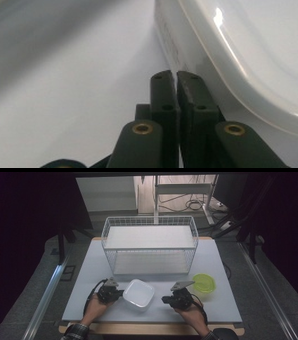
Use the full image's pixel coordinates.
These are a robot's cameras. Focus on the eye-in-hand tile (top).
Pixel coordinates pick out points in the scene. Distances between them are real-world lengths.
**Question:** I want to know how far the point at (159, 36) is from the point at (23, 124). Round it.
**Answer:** The actual distance between the point at (159, 36) and the point at (23, 124) is close to 9 centimetres.

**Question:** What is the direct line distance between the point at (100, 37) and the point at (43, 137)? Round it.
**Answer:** The estimated distance from the point at (43, 137) to the point at (100, 37) is 6 centimetres.

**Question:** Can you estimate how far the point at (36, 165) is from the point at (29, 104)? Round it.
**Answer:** Taking depth into account, the point at (29, 104) and the point at (36, 165) are 3 centimetres apart.

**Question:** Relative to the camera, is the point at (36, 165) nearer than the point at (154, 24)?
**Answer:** yes

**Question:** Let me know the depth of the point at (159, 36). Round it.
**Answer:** The z-distance from the camera to the point at (159, 36) is 15 centimetres.

